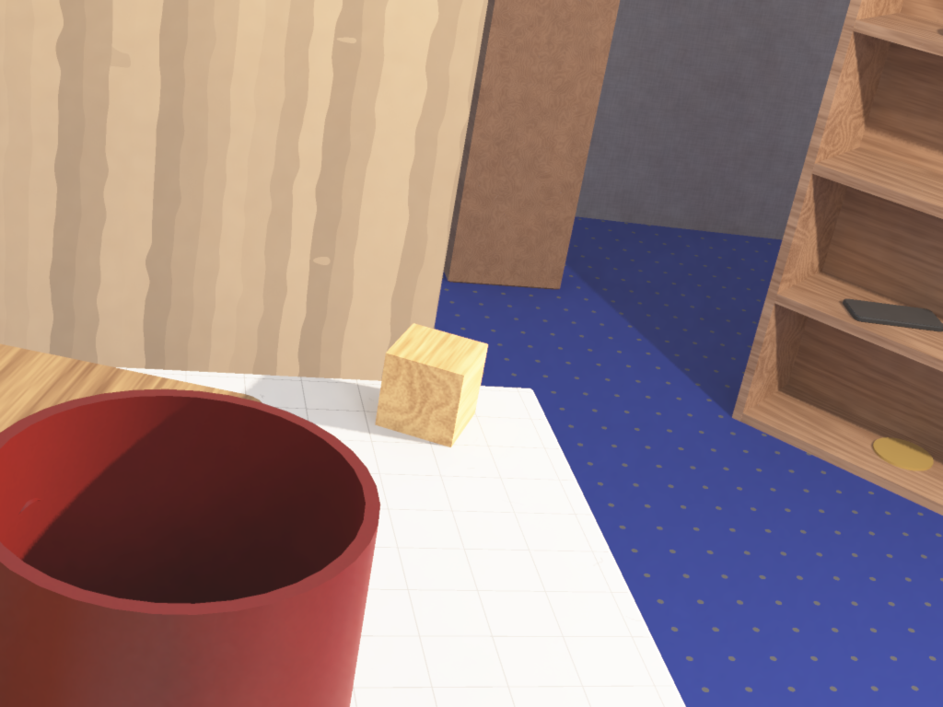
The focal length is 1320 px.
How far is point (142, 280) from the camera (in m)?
0.769
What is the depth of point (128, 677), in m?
0.225
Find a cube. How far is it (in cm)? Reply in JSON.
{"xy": [430, 384], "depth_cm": 50.6}
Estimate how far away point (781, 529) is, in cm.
178.9
